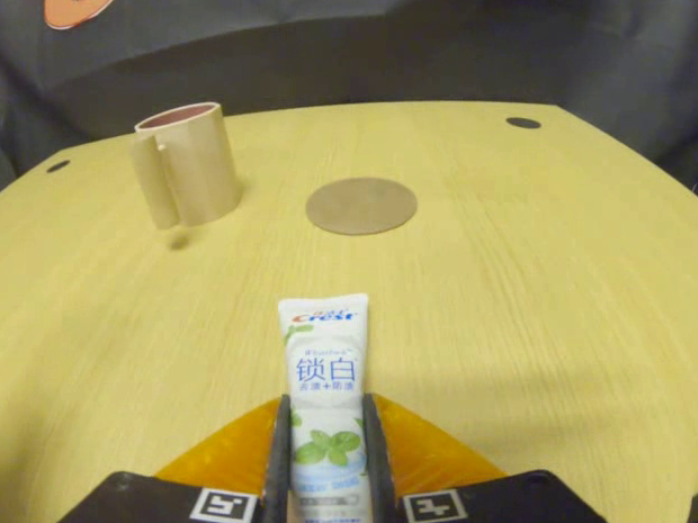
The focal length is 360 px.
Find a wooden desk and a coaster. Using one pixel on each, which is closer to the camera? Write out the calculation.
Wooden desk: at (569, 296), depth ≈ 19.3 cm
Coaster: at (360, 205), depth ≈ 31.6 cm
Depths: 19.3 < 31.6
Closer: wooden desk
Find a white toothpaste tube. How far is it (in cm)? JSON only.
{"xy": [324, 387], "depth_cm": 13.1}
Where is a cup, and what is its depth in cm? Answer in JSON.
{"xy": [185, 161], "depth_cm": 27.8}
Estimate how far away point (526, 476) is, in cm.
6.3
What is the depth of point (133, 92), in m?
0.61
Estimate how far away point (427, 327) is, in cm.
19.1
